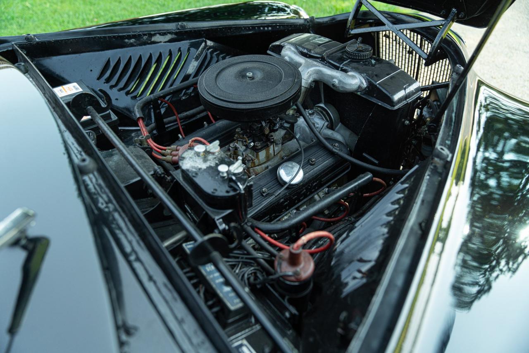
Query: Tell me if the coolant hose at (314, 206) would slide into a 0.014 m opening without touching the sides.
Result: nope
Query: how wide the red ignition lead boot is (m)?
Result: 0.10
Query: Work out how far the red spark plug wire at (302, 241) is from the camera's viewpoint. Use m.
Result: 1.27
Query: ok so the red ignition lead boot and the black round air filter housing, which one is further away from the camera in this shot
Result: black round air filter housing
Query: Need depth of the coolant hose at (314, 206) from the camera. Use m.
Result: 1.54
